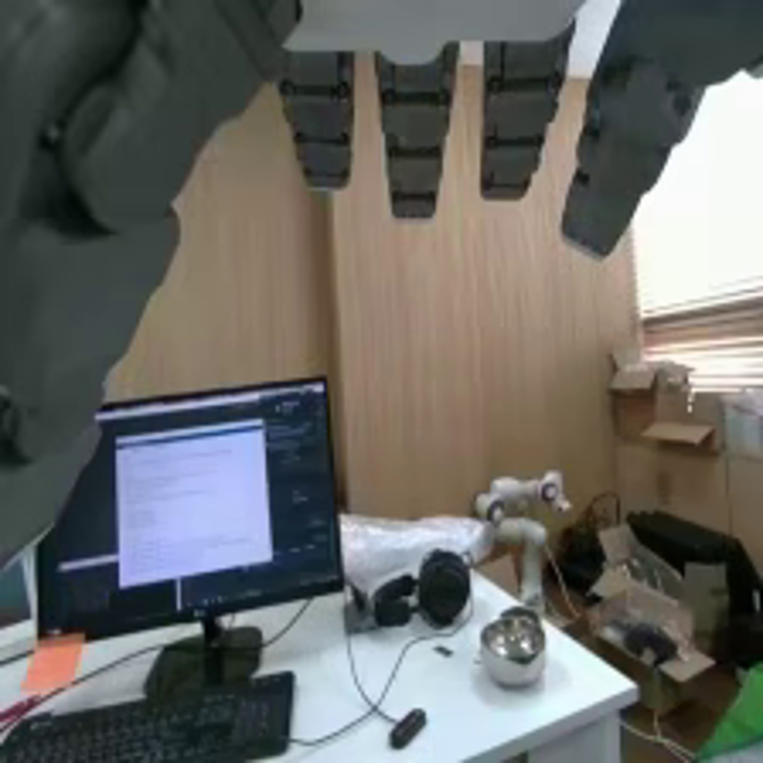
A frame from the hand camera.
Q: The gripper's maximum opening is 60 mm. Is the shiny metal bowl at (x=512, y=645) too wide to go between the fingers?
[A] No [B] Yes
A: B
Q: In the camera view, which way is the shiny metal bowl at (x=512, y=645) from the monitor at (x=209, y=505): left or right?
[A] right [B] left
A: A
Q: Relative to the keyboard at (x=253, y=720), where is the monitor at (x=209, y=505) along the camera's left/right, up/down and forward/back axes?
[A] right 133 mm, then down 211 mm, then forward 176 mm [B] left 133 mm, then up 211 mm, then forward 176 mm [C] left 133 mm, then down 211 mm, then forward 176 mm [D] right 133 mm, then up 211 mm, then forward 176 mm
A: B
